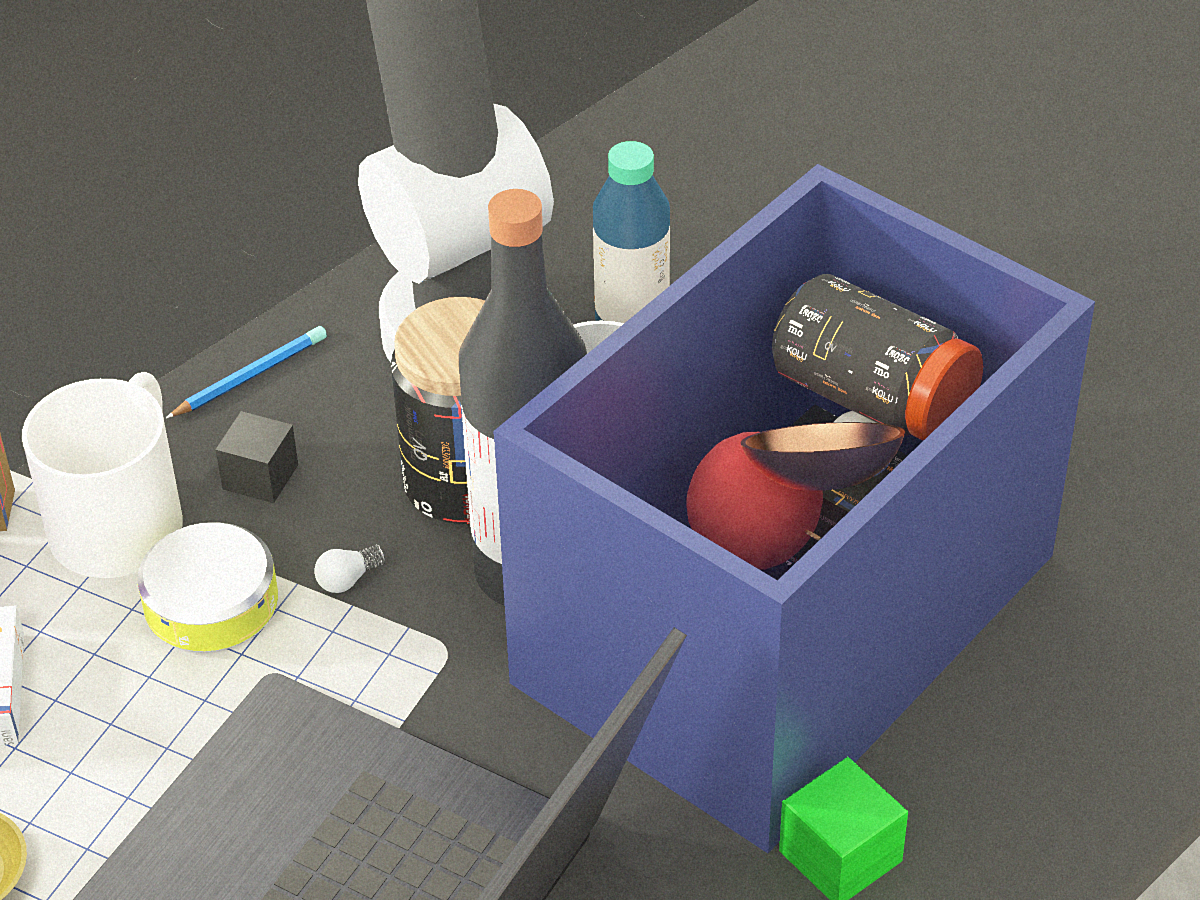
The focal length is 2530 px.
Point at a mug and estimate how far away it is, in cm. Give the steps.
Location: (107, 503)
Endpoints: (85, 380), (119, 576)
Span in pixels = sqrt((119 - 85)**2 + (576 - 380)**2) = 199 px
True span ~ 12.7 cm
Depth = focal length * true span / span in pixels = 2530 * 12.7 / 199 = 161.5 cm
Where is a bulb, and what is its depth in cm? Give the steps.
Location: (345, 567)
Endpoints: (315, 573), (375, 566)
Span in pixels = sqrt((375 - 315)**2 + (573 - 566)**2) = 60 px
True span ~ 4.0 cm
Depth = focal length * true span / span in pixels = 2530 * 4.0 / 60 = 168.7 cm
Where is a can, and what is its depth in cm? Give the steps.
Location: (208, 587)
Endpoints: (141, 600), (274, 574)
Span in pixels = sqrt((274 - 141)**2 + (600 - 574)**2) = 136 px
True span ~ 8.3 cm
Depth = focal length * true span / span in pixels = 2530 * 8.3 / 136 = 154.4 cm
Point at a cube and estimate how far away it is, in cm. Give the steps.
Location: (842, 831)
Endpoints: (801, 788), (885, 872)
Span in pixels = sqrt((885 - 801)**2 + (872 - 788)**2) = 119 px
True span ~ 7.0 cm
Depth = focal length * true span / span in pixels = 2530 * 7.0 / 119 = 148.8 cm
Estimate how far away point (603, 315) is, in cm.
176.5
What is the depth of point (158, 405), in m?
1.603
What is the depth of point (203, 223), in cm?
213.3
